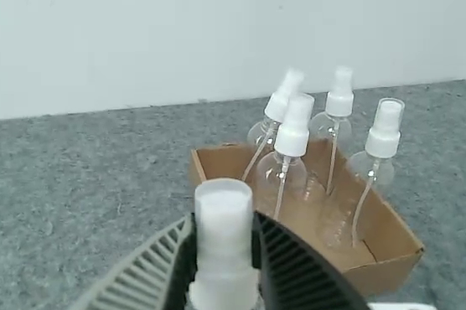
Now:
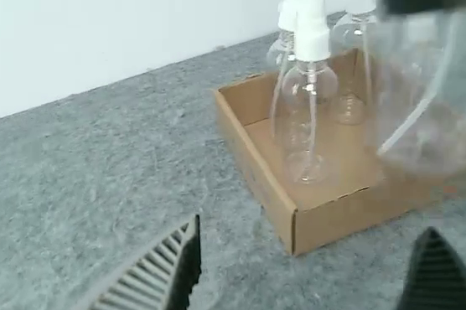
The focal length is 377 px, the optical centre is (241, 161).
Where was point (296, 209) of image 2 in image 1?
hidden
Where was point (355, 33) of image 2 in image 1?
[329, 130]
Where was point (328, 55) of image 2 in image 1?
[303, 153]
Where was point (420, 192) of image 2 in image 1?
[360, 287]
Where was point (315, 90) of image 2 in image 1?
[286, 178]
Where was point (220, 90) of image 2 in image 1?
[197, 150]
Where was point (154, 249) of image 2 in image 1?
on the gripper
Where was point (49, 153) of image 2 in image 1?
[11, 173]
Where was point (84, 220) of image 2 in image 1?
[34, 254]
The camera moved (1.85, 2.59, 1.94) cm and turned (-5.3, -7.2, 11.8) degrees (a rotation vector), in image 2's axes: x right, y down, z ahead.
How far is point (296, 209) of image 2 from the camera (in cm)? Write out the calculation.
Match in image 1: hidden, so can't triangulate
Estimated depth ≈ 23.8 cm
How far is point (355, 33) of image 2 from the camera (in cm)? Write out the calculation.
Match in image 1: (329, 130)
Lens distortion: small
Corrected for the turn = (329, 130) rotated by (5.3, 7.2, -11.8) degrees = (370, 69)
Parallax in y = 69 − 33 = 36 px
Pixels from centre = 69 − 161 = -92 px
Depth = (focal length × move down − pixels from centre × move ahead) / parallax = (377 × 2.59 − (-92) × 1.94) / 36 = (976.43 − (-178.48)) / 36 = 1154.91 / 36 = 32.1 cm
